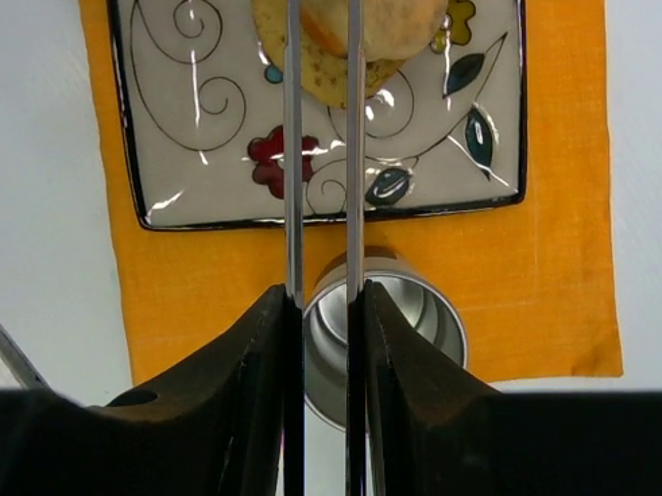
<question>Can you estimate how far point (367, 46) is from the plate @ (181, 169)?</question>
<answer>124 millimetres</answer>
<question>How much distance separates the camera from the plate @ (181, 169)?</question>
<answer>287 millimetres</answer>
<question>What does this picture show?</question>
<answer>A gripper reaches over a metal cup towards a round, bread-like food on a flower-patterned plate, with an orange cloth underneath.</answer>
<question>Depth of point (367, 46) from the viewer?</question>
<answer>219 millimetres</answer>
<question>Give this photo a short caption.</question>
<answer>Gripper over a patterned plate</answer>
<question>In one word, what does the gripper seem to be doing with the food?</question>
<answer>Grasping</answer>
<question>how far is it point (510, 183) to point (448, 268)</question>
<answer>59 millimetres</answer>
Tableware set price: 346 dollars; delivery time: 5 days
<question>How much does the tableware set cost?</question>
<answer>The tableware set costs 346 dollars.</answer>
